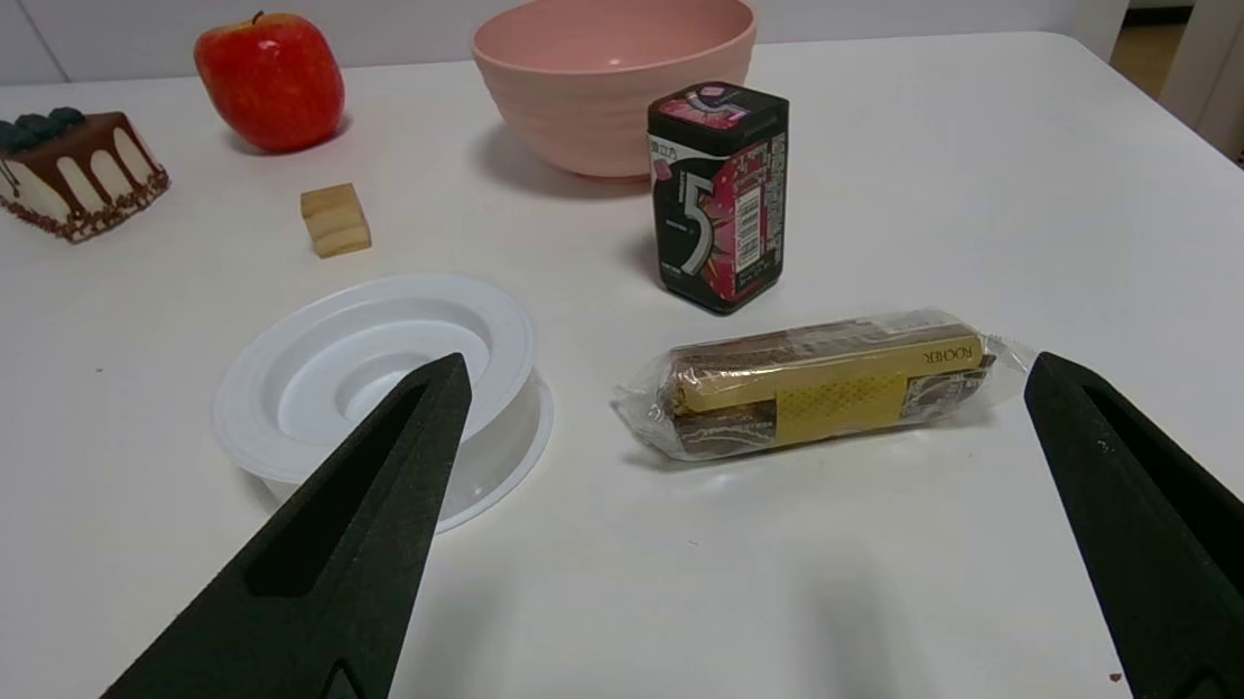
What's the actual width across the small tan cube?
27 mm.
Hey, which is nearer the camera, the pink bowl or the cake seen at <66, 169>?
The pink bowl.
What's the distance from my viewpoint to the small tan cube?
351 mm.
